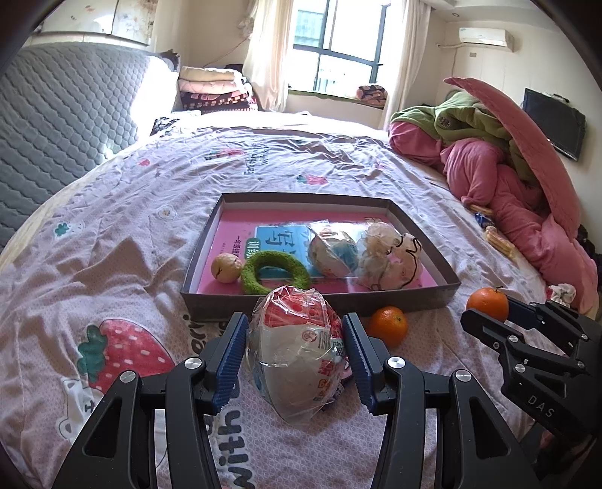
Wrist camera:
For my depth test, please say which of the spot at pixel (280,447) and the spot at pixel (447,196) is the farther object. The spot at pixel (447,196)
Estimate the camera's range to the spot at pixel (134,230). About 10.8 in
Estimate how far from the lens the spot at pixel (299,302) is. About 4.3 in
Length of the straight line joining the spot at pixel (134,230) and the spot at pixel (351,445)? About 14.2 in
